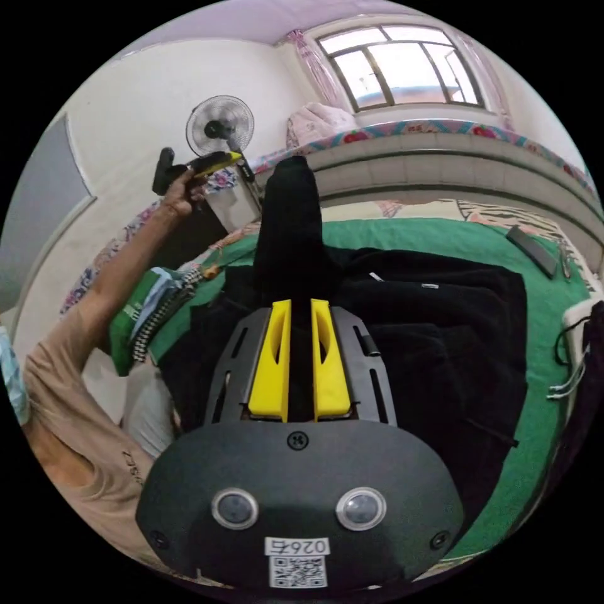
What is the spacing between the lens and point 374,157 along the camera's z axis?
2.845 feet

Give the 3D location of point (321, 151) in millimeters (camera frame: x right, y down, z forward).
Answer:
(127, -1114, 988)

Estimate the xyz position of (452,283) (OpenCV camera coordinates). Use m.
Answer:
(0.273, -0.042, 0.258)

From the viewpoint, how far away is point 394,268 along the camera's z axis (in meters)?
0.34

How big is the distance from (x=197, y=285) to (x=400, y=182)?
4.559ft

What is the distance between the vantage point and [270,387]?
0.07 m

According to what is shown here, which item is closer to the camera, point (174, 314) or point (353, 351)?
point (353, 351)

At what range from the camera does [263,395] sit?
64 millimetres

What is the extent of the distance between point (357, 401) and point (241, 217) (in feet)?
6.20

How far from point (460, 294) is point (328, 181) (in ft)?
4.41

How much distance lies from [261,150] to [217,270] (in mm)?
1783

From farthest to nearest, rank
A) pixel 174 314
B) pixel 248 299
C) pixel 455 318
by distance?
1. pixel 174 314
2. pixel 248 299
3. pixel 455 318

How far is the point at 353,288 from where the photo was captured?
32.2cm

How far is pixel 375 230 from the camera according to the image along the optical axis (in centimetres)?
50.1

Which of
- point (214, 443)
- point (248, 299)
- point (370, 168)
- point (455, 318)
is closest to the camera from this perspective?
point (214, 443)

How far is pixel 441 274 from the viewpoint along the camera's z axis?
0.28 metres

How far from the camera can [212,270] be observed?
77.2 cm

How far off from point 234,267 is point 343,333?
0.56 metres

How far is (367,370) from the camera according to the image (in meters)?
0.07

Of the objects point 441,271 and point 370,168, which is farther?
point 370,168

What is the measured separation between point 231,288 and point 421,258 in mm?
500

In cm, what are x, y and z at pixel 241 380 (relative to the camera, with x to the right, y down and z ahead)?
(-2.7, 3.1, 6.8)

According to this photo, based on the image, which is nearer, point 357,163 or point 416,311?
point 416,311
